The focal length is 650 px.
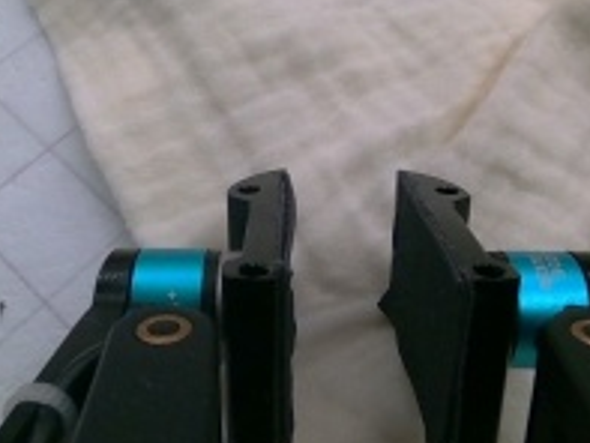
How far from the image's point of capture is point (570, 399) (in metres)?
0.062

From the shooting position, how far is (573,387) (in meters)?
0.062

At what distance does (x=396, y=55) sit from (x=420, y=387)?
2.95 inches

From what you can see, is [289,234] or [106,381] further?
[289,234]

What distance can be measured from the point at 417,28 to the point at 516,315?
0.278ft

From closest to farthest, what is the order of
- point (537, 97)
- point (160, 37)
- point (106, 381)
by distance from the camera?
point (106, 381) < point (537, 97) < point (160, 37)

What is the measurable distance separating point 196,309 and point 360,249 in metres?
0.035

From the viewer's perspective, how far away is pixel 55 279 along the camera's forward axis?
11.3 cm

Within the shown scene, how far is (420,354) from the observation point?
85 mm

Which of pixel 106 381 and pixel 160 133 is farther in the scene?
pixel 160 133

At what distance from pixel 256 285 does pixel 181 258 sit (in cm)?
1.4

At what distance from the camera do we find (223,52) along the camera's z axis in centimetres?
13.1

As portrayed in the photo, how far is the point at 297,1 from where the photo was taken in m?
0.139

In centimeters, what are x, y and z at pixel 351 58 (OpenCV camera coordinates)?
(1.2, -3.4, 13.3)

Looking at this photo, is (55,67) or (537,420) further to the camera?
(55,67)

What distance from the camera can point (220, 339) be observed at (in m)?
0.076

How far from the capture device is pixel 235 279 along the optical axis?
0.074 metres

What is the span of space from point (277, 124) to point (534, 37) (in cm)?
5.1

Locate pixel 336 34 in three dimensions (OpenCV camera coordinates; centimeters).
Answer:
(0.9, -3.9, 13.5)

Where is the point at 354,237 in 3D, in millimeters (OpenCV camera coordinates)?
(9, 2, 100)

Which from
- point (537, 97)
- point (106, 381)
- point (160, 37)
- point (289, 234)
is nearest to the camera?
point (106, 381)

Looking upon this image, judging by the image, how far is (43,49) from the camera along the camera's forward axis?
0.135 meters

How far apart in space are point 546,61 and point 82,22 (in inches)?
3.74
